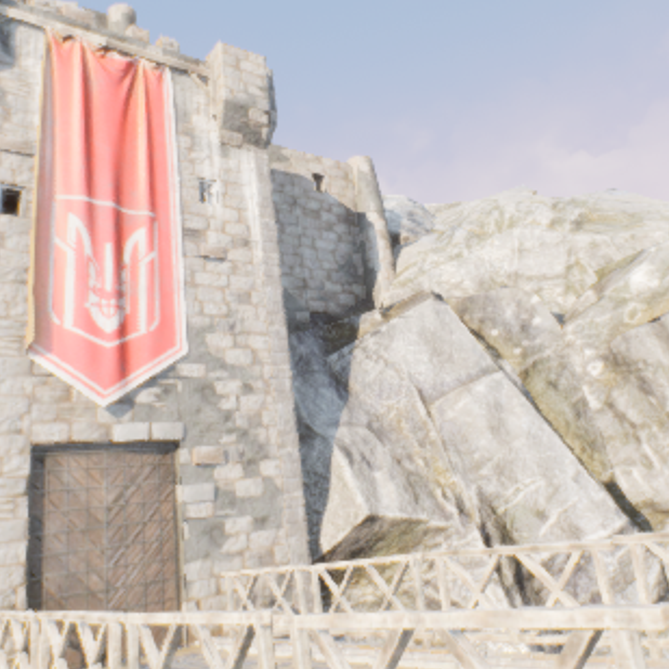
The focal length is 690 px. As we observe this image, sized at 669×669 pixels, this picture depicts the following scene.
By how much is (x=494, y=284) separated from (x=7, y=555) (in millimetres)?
16813

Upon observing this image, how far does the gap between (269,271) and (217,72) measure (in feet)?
19.1

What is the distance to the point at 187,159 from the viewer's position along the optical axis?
1747cm

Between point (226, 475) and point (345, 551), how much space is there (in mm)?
3632

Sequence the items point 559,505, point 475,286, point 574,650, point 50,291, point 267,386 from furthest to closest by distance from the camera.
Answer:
1. point 475,286
2. point 559,505
3. point 267,386
4. point 50,291
5. point 574,650

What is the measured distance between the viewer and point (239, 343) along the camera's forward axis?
55.4 ft

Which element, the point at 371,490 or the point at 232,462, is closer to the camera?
the point at 232,462

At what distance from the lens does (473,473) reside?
18.9 meters

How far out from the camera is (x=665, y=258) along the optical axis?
21.8 meters

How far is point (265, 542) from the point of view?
15.9 meters

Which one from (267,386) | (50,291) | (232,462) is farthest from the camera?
(267,386)

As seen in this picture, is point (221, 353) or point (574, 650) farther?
point (221, 353)

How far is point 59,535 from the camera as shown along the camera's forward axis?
13.7 meters

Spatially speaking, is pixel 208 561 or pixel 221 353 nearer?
pixel 208 561

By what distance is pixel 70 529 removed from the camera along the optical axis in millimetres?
13830

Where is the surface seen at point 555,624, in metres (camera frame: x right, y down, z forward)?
(1.01, 1.29, 3.28)

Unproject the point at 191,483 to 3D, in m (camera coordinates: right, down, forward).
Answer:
(-3.01, 3.08, 15.27)

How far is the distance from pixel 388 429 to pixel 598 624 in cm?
1654

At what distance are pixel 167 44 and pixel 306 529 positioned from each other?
12976mm

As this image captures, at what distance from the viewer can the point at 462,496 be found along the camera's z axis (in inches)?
721

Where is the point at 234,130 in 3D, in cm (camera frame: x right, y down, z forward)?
(-269, -560, 1842)

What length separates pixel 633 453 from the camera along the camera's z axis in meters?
19.5

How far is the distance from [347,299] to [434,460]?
22.0 feet
